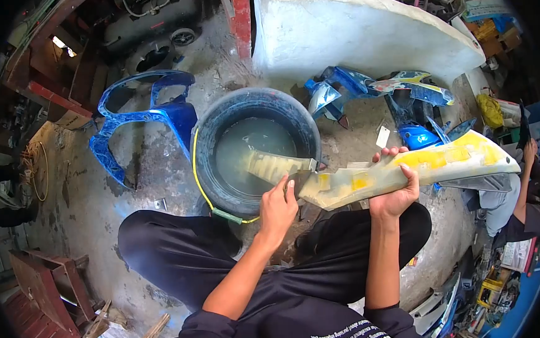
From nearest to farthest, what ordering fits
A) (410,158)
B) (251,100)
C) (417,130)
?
(410,158) < (251,100) < (417,130)

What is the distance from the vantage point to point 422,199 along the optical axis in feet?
2.40

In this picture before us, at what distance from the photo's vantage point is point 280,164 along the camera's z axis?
50.2 centimetres

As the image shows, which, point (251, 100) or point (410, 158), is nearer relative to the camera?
point (410, 158)

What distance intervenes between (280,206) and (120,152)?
82.7 cm

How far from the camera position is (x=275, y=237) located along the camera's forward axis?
0.36 m

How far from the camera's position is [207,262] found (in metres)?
0.34

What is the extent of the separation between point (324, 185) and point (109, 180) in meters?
0.95

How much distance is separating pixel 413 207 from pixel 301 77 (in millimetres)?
586

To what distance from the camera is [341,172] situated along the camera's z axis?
0.35 metres

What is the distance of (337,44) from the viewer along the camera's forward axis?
474mm

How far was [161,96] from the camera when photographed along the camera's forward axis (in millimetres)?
730

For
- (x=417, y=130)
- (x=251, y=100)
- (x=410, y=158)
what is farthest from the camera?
(x=417, y=130)

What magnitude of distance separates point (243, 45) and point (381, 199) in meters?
0.66

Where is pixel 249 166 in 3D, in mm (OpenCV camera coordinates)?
(-63, -9, 599)

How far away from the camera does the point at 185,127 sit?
0.52 metres

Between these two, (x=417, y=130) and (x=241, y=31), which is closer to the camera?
(x=241, y=31)

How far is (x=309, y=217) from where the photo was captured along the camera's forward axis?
71.1cm

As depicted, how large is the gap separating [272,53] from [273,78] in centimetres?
15.9

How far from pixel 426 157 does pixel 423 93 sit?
64.8cm

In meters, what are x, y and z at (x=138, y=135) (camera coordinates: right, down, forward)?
(-0.600, -0.162, 0.720)

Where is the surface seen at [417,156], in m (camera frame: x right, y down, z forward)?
(0.243, -0.023, 0.247)
